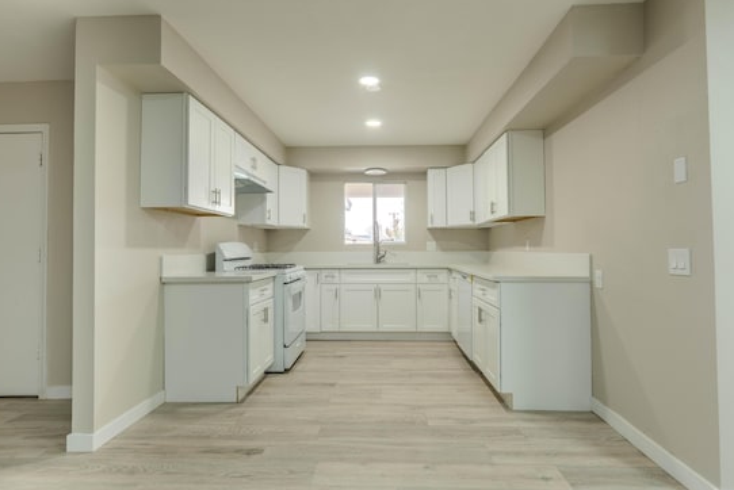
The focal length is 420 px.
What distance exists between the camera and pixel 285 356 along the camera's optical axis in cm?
386

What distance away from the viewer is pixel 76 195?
240 cm

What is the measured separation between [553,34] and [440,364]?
9.62ft

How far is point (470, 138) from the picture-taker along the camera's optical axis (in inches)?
197

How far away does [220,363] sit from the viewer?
3.09 metres

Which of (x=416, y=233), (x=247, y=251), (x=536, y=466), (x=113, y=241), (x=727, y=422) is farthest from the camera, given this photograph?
(x=416, y=233)

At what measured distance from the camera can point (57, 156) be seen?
3289mm

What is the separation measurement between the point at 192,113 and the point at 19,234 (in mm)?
1769

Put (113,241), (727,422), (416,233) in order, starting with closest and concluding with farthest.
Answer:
(727,422) → (113,241) → (416,233)

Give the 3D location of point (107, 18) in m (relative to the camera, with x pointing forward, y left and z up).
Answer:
(2.41, 1.49, 1.31)

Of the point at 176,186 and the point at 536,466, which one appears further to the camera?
the point at 176,186

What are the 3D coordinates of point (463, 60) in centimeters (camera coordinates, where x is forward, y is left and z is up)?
(290, -68, 129)

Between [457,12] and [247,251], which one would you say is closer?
[457,12]

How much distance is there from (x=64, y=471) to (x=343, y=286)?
3.33 m

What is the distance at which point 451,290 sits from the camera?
500 centimetres

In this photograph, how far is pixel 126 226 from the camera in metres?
2.69

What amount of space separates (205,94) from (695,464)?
3492 mm

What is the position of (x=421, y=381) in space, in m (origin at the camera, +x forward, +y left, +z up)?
(3.58, -0.47, -1.15)

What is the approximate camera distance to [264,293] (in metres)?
3.55

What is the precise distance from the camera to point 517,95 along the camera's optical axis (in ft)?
10.4

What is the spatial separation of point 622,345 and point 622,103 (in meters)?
1.44

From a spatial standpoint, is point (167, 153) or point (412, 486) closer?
point (412, 486)

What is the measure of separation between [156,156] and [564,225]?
3007 millimetres
